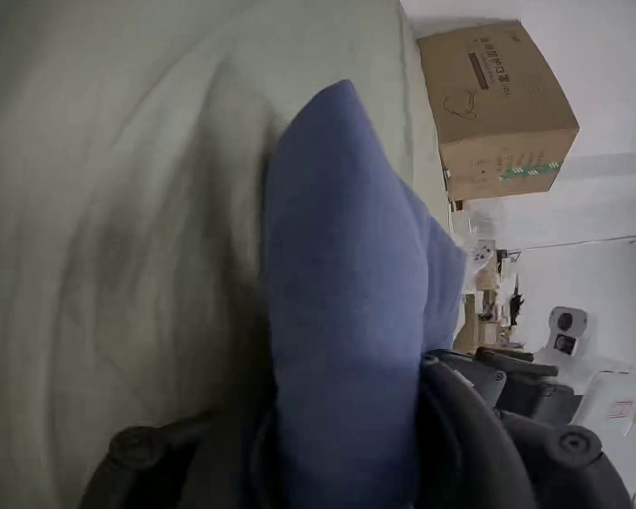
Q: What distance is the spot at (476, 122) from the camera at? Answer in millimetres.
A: 632 mm.
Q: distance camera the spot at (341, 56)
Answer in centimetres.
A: 15.4 cm.
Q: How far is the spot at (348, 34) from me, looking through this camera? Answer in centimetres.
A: 16.6 cm.
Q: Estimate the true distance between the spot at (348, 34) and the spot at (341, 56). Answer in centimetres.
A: 4.3 cm.
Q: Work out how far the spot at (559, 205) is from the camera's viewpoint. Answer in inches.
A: 62.6 in.
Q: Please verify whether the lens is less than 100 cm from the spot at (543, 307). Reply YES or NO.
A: NO.
